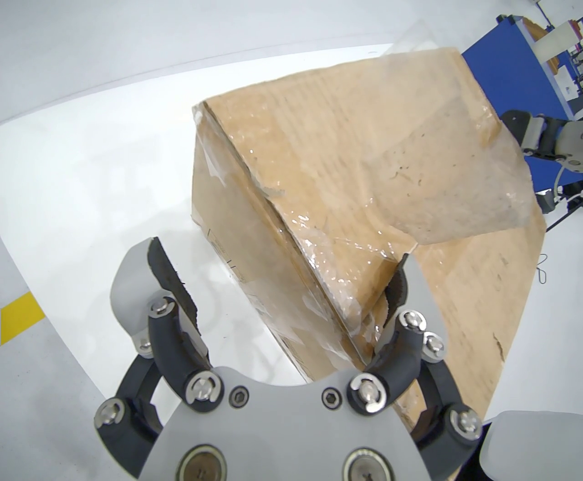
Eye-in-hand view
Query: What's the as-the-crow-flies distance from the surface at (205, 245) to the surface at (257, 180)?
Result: 16.0 centimeters
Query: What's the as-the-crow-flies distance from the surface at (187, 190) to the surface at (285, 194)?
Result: 17.8 centimeters
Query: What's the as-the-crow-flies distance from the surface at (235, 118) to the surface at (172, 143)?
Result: 18.7 centimeters
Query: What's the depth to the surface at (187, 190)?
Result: 23.5 centimeters
